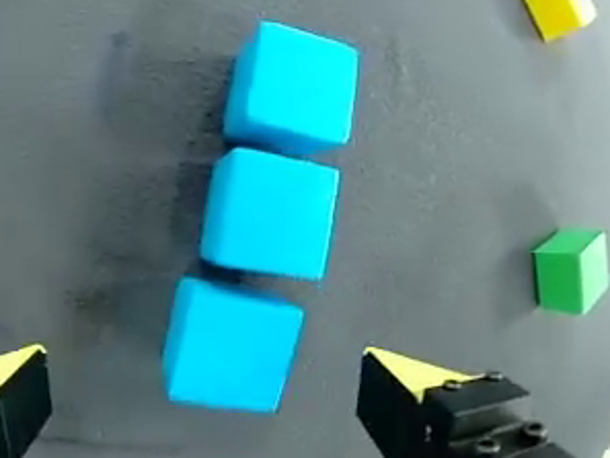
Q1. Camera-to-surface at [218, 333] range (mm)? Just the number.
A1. 106

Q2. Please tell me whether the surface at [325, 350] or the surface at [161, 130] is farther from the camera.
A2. surface at [325, 350]

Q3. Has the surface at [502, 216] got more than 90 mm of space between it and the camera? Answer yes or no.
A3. Yes.

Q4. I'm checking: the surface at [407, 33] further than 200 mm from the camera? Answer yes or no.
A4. No.

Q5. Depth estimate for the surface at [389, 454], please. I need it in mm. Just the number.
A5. 91

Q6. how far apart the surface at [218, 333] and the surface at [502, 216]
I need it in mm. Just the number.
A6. 141

